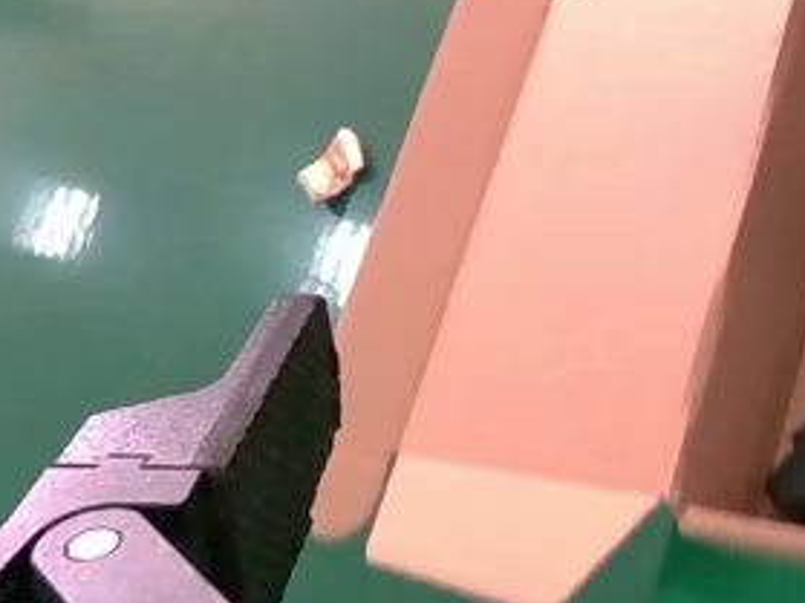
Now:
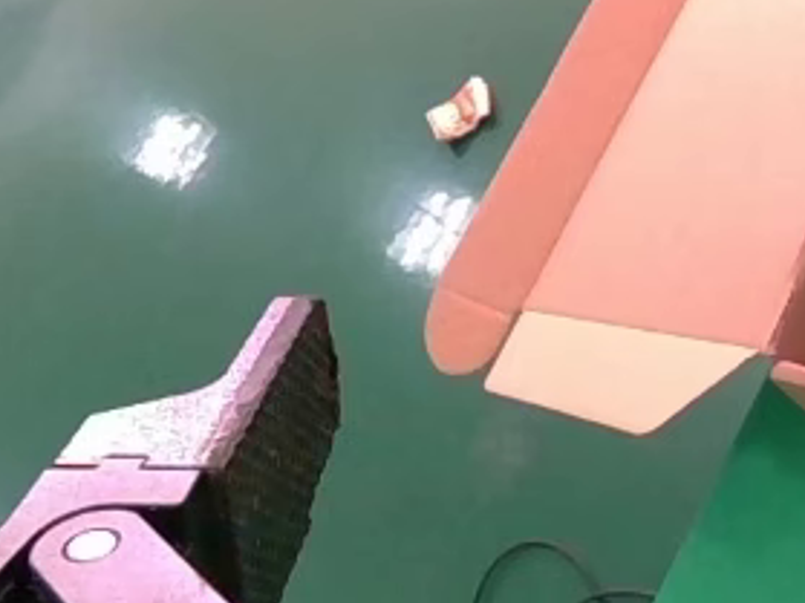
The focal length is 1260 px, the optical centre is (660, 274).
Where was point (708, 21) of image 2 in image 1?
[556, 95]
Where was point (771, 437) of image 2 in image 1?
[693, 583]
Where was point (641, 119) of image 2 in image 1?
[498, 217]
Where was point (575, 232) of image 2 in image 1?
[442, 357]
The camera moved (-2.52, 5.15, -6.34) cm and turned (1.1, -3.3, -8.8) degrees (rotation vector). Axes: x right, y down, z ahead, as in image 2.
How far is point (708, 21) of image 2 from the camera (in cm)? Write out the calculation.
In image 1: (556, 95)
Lens distortion: small
Corrected for the turn = (556, 95) rotated by (-1.1, 3.3, 8.8) degrees = (655, 112)
Parallax in y = 112 - 21 = 91 px
Pixels from centre = 112 - 274 = -162 px
Depth = (focal length * move down - pixels from centre * move ahead) / parallax = (1260 * 5.15 - (-162) * (-6.34)) / 91 = (6489 - 1027.08) / 91 = 5461.92 / 91 = 60.0 cm
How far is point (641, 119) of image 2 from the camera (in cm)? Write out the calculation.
In image 1: (498, 217)
Lens distortion: small
Corrected for the turn = (498, 217) rotated by (-1.1, 3.3, 8.8) degrees = (580, 223)
Parallax in y = 223 - 119 = 104 px
Pixels from centre = 223 - 274 = -51 px
Depth = (focal length * move down - pixels from centre * move ahead) / parallax = (1260 * 5.15 - (-51) * (-6.34)) / 104 = (6489 - 323.34) / 104 = 6165.66 / 104 = 59.3 cm
